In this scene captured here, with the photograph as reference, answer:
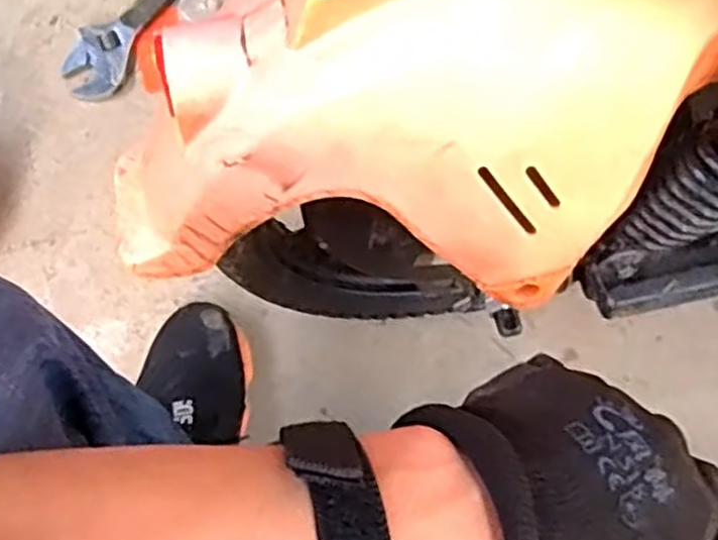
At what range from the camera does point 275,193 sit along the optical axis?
1.290 ft

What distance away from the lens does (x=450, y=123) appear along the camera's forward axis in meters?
0.36

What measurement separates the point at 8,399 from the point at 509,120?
250 millimetres

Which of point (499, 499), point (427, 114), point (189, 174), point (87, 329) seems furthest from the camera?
point (87, 329)

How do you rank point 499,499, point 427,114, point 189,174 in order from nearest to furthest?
point 499,499
point 427,114
point 189,174

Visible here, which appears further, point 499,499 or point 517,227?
point 517,227

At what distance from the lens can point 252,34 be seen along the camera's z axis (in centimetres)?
37.5

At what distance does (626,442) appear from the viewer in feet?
0.90

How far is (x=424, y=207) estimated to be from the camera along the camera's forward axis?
389 mm

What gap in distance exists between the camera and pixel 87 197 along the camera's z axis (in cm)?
71.3

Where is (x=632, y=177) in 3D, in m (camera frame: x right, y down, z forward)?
(0.138, -0.048, 0.398)

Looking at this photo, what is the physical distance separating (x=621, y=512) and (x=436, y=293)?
0.42 metres

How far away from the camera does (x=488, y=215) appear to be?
15.77 inches

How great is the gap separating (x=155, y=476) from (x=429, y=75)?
0.724 ft

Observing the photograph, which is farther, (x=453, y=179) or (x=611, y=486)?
(x=453, y=179)

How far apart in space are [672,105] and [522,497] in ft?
0.73

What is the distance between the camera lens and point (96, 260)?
0.70 m

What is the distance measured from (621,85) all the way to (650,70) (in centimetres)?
1.4

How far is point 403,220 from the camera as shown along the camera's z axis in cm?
39.5

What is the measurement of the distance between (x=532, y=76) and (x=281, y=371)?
0.41m

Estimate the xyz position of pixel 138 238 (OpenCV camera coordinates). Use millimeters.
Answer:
(-142, -20, 472)

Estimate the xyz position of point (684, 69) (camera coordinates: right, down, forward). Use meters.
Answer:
(0.151, -0.094, 0.365)
